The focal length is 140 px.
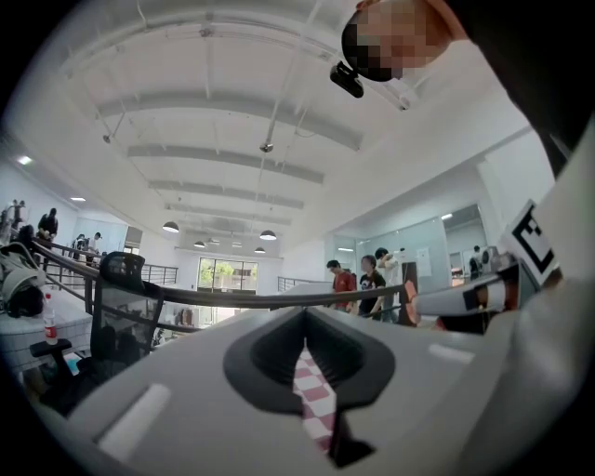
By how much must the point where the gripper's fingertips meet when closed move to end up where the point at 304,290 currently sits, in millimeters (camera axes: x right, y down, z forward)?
(53, 851, 2217)

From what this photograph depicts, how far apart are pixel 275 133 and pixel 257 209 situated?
2880 millimetres

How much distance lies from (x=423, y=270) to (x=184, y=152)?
20.389ft

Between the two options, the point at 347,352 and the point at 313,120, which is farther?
the point at 313,120

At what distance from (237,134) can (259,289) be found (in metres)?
5.20

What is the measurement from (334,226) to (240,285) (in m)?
4.40

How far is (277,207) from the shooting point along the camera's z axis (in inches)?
186.79

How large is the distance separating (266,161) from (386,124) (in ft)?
8.66

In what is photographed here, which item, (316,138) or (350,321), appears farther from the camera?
(316,138)

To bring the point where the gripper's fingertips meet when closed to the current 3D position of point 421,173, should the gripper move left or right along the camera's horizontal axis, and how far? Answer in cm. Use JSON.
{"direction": "right", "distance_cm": 156.8}

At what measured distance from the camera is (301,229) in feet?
15.49

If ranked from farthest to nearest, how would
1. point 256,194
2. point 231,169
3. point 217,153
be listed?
point 256,194, point 231,169, point 217,153

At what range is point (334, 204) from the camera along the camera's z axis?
3233 mm

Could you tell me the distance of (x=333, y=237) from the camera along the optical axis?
395.8cm

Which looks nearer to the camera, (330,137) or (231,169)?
(330,137)

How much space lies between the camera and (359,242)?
14.398ft

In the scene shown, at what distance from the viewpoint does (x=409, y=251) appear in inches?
121.55

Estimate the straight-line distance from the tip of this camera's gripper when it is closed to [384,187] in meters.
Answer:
2.46

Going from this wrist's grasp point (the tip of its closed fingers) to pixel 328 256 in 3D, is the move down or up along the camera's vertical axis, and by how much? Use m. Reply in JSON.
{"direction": "down", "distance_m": 0.447}

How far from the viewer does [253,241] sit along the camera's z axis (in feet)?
19.06

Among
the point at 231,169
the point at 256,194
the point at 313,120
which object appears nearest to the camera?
the point at 313,120

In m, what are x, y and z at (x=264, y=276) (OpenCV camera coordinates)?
(-1.490, 1.580, 5.534)

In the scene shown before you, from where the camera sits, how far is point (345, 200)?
2.88 m

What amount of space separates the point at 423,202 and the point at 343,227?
182.5 cm

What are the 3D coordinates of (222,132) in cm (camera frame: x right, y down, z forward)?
(-154.8, -209.5, 218.0)

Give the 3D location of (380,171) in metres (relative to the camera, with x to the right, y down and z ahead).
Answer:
(1.340, -1.122, 2.051)

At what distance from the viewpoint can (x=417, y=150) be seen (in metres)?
1.41
